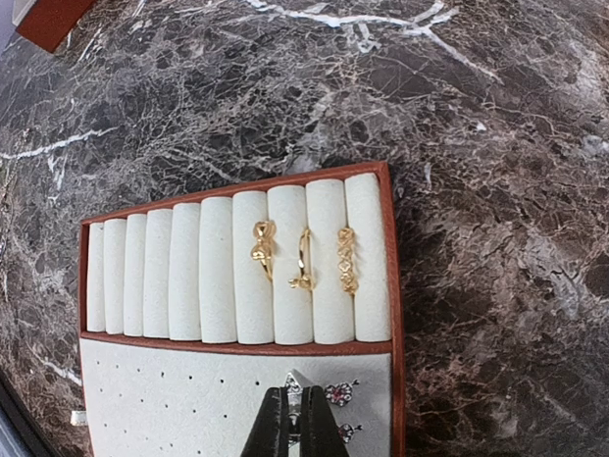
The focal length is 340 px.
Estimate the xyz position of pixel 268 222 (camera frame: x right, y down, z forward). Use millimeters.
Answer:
(-13, -2, 117)

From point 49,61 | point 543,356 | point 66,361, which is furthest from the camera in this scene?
point 49,61

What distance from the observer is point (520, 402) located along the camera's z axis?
0.098 metres

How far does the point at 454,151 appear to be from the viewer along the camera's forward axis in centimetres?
12.4

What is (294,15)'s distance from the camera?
0.532 feet

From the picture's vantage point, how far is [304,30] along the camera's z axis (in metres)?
0.158

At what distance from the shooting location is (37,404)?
0.591 feet

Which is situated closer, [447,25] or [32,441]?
[447,25]

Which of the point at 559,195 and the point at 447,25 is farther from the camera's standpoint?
the point at 447,25

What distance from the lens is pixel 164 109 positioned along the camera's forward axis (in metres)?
0.179

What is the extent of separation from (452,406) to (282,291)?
0.257 feet

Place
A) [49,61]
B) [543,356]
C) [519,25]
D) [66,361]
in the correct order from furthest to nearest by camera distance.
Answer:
[49,61] > [66,361] > [519,25] > [543,356]

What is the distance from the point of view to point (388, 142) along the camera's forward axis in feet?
0.437

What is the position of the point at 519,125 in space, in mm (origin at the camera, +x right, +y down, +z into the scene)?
(90, -43, 116)

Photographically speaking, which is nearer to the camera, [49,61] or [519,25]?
[519,25]

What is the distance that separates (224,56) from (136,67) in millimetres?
79

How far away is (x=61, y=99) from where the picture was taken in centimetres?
23.3

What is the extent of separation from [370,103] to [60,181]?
223 mm

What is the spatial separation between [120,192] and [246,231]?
0.353 feet

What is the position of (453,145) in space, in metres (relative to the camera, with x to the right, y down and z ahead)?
(0.060, -0.033, 0.124)

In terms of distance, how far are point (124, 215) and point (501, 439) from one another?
0.623 ft

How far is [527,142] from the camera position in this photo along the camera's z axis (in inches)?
4.50

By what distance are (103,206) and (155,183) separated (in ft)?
0.150
